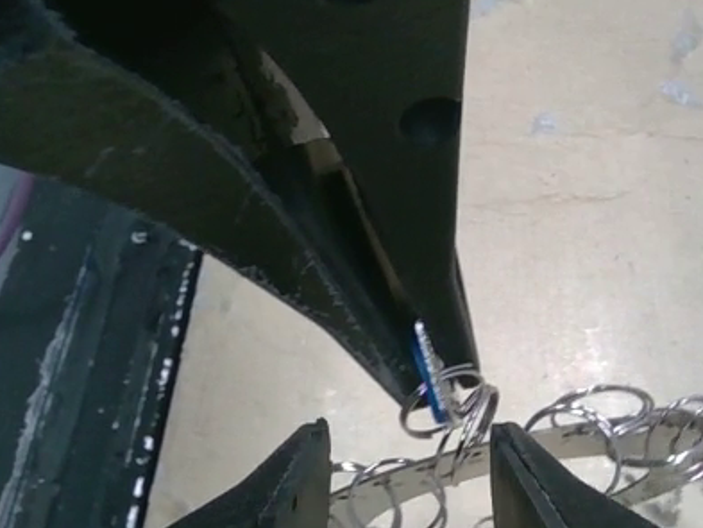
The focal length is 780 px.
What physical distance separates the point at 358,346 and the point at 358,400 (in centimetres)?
21.9

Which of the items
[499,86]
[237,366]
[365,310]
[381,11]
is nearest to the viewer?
[381,11]

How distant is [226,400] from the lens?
0.367m

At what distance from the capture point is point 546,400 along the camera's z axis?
32.0 centimetres

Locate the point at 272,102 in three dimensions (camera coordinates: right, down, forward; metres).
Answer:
(-0.010, -0.021, 0.104)

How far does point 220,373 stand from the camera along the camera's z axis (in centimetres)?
37.5

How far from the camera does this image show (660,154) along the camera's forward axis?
0.370 m

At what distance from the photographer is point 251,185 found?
9.8 centimetres

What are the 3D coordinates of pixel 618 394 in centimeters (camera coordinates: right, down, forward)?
(11.1, 5.4, 31.2)

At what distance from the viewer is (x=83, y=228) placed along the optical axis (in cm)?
44.7

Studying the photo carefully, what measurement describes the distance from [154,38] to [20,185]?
17.29 inches

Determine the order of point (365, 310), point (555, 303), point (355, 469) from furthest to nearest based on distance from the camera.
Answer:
1. point (555, 303)
2. point (355, 469)
3. point (365, 310)

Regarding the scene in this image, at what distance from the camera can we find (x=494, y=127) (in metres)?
0.411

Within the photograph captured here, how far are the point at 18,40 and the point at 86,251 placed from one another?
39.4cm

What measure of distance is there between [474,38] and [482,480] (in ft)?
0.865

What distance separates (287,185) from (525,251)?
27.3cm

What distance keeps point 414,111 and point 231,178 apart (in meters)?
0.023

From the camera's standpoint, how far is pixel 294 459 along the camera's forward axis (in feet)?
0.382

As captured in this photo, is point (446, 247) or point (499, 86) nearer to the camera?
point (446, 247)

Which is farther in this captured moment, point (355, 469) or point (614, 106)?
point (614, 106)

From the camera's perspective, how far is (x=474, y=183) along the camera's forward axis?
1.292 ft

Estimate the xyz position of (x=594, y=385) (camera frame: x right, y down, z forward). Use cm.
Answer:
(10.2, 5.1, 31.7)

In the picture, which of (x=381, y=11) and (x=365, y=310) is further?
(x=365, y=310)
